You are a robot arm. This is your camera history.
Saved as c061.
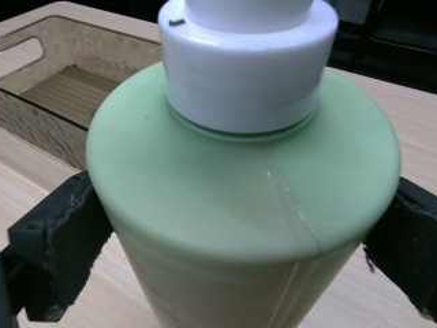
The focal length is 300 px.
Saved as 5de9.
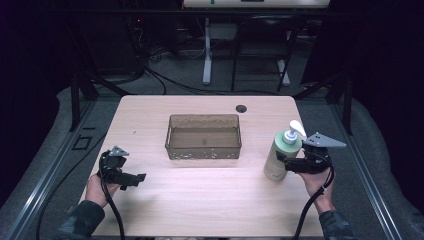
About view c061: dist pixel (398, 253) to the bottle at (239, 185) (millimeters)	48
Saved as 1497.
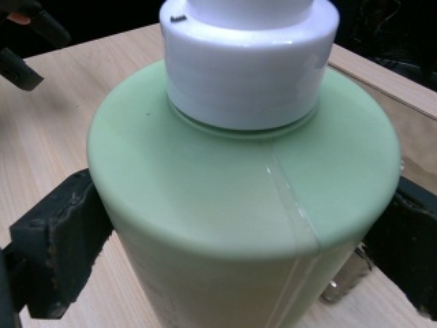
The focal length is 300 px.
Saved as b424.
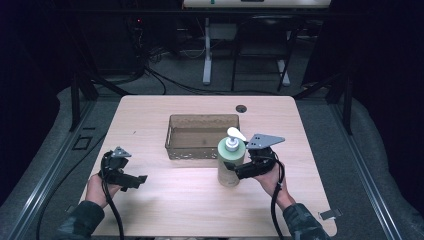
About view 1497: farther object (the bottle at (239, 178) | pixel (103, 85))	pixel (103, 85)
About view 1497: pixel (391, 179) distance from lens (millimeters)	66
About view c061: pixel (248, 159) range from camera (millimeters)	63
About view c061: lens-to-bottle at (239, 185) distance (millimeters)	60
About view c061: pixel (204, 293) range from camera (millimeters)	64
